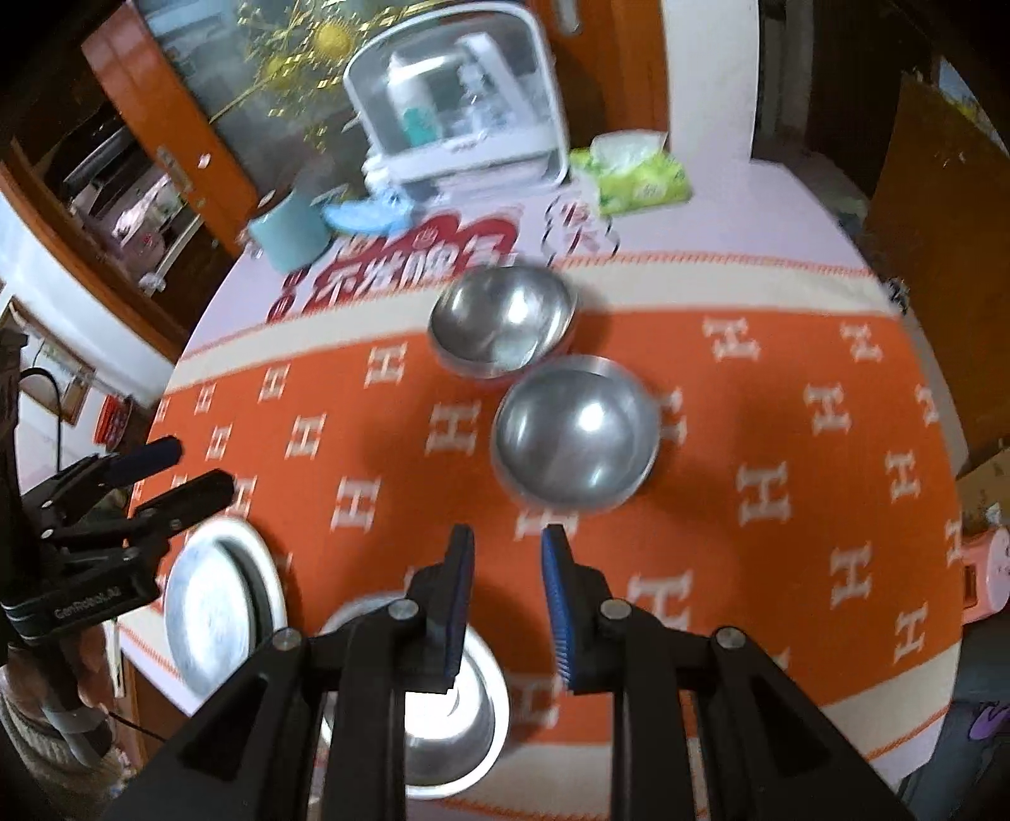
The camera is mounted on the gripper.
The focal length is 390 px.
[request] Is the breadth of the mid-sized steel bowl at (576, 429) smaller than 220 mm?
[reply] Yes.
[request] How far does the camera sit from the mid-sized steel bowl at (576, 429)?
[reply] 275 mm.
